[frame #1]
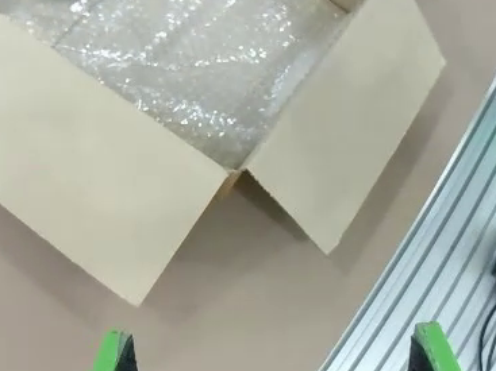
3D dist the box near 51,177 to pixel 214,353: 0.205 m
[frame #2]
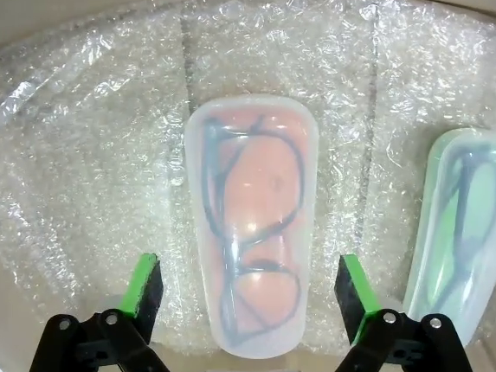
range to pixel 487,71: 0.124 m
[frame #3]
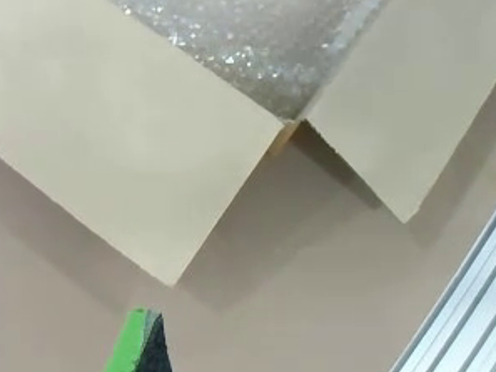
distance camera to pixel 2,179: 0.436 m
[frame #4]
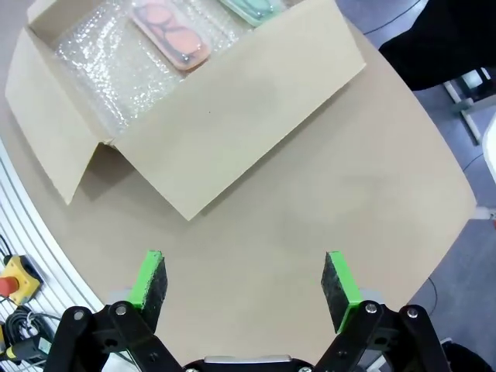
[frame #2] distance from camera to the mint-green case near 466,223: 0.142 m
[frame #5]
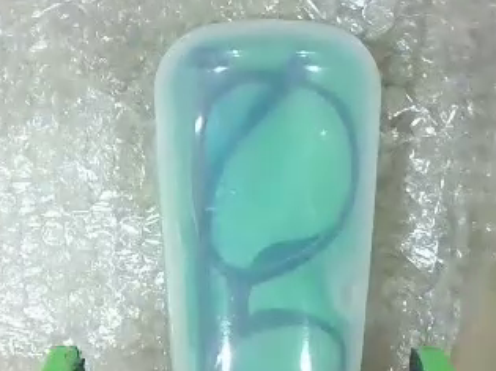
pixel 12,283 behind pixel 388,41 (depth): 0.041 m
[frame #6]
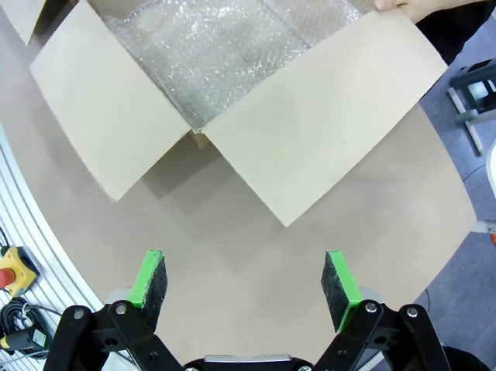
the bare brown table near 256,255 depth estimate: 0.374 m
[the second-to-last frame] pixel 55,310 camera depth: 0.198 m
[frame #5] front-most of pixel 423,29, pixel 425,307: Pixel 423,29
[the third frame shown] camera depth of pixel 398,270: 0.443 m
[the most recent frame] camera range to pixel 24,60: 0.338 m
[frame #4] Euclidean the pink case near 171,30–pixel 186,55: 0.055 m
